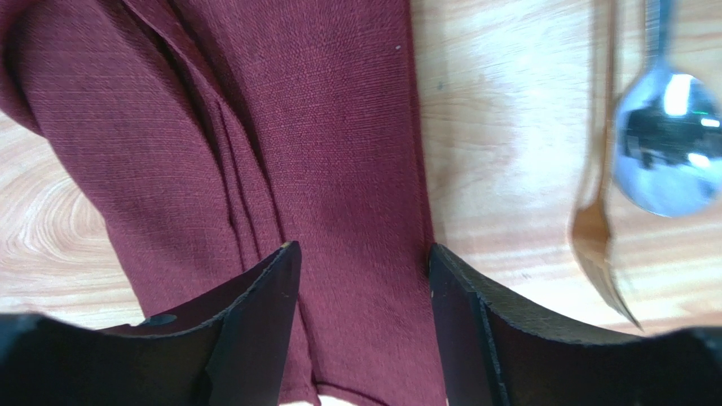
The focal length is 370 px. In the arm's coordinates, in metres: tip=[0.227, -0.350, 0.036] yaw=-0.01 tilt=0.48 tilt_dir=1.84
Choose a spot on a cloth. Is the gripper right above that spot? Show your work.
Cloth: pixel (221, 110)
Where the gripper would land: (369, 236)
Offset right in the image ≈ -0.064 m
Offset up in the image ≈ 0.051 m
Image right, in the arm's axes = (cos(yaw), sin(yaw)) = (cos(-0.01), sin(-0.01)) = (1.000, -0.010)
Image up, in the arm's axes = (-sin(yaw), cos(yaw)) = (0.010, 1.000)
Move = offset right · image right + offset up · image up = -0.064 · (1.000, -0.010) + 0.051 · (0.010, 1.000) = (-0.063, 0.052) m
Goal = tip + move = (0.227, -0.350) + (-0.063, 0.052) = (0.164, -0.298) m
Distance to move = √((-0.063)² + 0.052²) = 0.082 m
Lined up (within 0.02 m)? 0.082 ≥ 0.02, so no
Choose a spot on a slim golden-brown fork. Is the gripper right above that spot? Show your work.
Slim golden-brown fork: pixel (593, 240)
Where the gripper would land: (369, 236)
Offset right in the image ≈ 0.090 m
Offset up in the image ≈ 0.007 m
Image right, in the arm's axes = (cos(yaw), sin(yaw)) = (cos(-0.01), sin(-0.01)) = (1.000, -0.010)
Image up, in the arm's axes = (-sin(yaw), cos(yaw)) = (0.010, 1.000)
Move = offset right · image right + offset up · image up = 0.090 · (1.000, -0.010) + 0.007 · (0.010, 1.000) = (0.090, 0.006) m
Goal = tip + move = (0.227, -0.350) + (0.090, 0.006) = (0.317, -0.344) m
Distance to move = √(0.090² + 0.006²) = 0.090 m
Lined up (within 0.02 m)? 0.090 ≥ 0.02, so no
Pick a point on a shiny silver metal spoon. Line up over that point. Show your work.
Shiny silver metal spoon: pixel (668, 153)
Where the gripper would land: (369, 236)
Offset right in the image ≈ 0.105 m
Offset up in the image ≈ 0.044 m
Image right, in the arm's axes = (cos(yaw), sin(yaw)) = (cos(-0.01), sin(-0.01)) = (1.000, -0.010)
Image up, in the arm's axes = (-sin(yaw), cos(yaw)) = (0.010, 1.000)
Move = offset right · image right + offset up · image up = 0.105 · (1.000, -0.010) + 0.044 · (0.010, 1.000) = (0.105, 0.043) m
Goal = tip + move = (0.227, -0.350) + (0.105, 0.043) = (0.332, -0.307) m
Distance to move = √(0.105² + 0.043²) = 0.113 m
Already lined up (within 0.02 m)? 0.113 ≥ 0.02, so no
